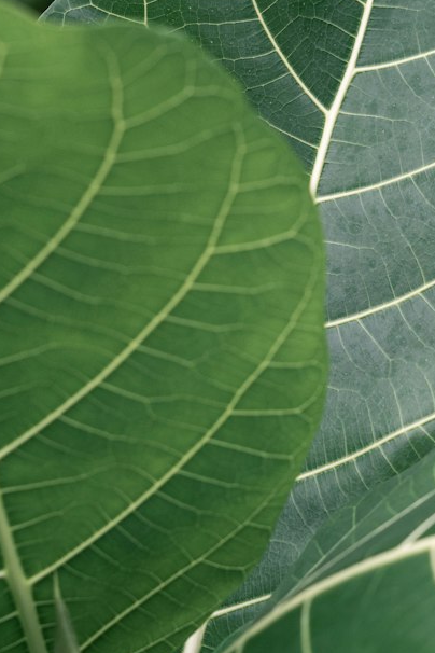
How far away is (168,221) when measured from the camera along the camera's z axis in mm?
292

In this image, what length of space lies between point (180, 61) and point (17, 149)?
34 millimetres

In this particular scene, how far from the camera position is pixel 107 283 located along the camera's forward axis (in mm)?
299

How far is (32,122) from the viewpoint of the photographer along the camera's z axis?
0.27 metres

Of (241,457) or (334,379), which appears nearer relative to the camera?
(241,457)

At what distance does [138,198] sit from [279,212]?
0.03m

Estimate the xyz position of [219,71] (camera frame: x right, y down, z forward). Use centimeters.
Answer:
(0, -5, 27)

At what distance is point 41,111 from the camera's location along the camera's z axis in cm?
27

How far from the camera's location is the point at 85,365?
31 cm

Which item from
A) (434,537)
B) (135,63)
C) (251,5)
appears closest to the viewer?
(135,63)

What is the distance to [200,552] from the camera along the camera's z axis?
1.17 feet

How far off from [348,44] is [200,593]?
173mm

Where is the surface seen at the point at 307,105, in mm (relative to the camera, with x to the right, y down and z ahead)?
(27, -67, 446)

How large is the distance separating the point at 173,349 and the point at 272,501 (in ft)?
0.19

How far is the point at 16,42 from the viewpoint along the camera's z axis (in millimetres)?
265

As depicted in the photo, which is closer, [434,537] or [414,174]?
[434,537]

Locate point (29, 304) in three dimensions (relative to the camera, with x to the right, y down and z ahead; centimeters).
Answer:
(-4, 0, 30)

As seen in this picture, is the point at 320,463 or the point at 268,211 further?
the point at 320,463

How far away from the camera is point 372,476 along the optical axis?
0.44m

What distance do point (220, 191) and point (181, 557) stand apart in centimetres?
10

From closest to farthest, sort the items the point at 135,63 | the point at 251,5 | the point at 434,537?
the point at 135,63 → the point at 434,537 → the point at 251,5

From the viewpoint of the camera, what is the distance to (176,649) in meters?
0.39

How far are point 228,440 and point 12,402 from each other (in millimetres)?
52
